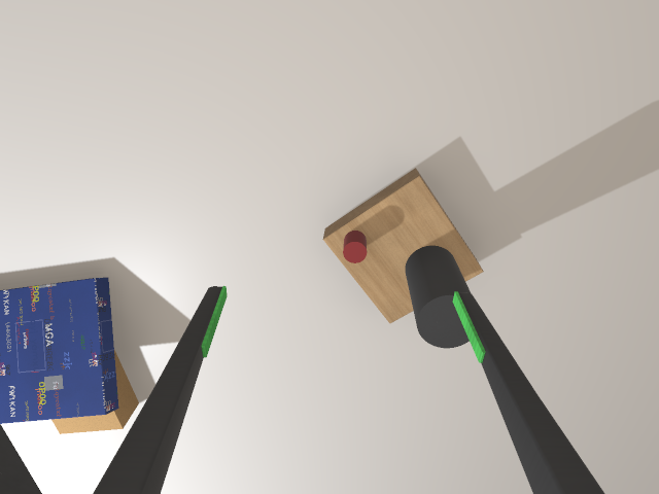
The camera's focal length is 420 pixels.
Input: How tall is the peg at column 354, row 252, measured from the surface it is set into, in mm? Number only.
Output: 17
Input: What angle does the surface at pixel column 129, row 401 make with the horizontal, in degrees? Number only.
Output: 90
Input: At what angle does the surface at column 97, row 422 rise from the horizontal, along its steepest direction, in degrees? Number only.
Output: 0
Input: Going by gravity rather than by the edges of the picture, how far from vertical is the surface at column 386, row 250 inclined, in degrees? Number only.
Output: 90
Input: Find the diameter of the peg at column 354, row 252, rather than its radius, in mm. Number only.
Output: 14
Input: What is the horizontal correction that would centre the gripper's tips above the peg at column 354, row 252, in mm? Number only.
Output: 15
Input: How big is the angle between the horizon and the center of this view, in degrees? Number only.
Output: 66
